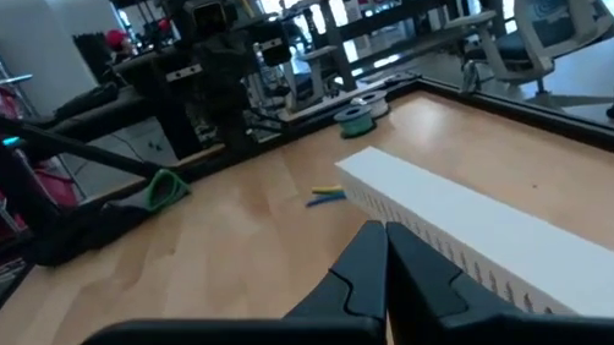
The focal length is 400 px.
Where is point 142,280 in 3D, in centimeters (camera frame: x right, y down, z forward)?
(-19.8, 13.2, 50.2)

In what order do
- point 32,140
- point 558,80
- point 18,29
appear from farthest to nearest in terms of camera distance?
1. point 18,29
2. point 558,80
3. point 32,140

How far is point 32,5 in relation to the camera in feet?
10.33

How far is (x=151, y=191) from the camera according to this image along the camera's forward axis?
66.9 cm

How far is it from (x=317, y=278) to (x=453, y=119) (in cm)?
36.2

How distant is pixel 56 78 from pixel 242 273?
3.54 m

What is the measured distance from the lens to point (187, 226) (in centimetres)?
59.4

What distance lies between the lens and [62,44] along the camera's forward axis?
128.14 inches

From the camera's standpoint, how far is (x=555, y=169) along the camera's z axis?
1.313ft

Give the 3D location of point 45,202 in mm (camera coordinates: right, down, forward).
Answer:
(-414, 48, 671)

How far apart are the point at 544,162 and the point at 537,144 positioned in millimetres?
44

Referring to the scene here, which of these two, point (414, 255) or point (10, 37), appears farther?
point (10, 37)

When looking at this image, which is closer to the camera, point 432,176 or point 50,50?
point 432,176

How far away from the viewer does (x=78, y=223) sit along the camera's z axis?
654 mm

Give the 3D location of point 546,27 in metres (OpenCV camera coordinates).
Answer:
(1.050, -0.638, 1.650)

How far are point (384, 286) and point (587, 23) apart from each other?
6.832 feet

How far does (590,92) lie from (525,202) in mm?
2374

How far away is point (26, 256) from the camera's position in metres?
0.64

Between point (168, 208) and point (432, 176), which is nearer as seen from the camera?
point (432, 176)

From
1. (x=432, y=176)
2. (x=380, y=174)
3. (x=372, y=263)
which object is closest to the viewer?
(x=372, y=263)

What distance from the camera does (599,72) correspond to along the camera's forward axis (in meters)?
2.37

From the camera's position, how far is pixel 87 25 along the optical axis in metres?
3.25
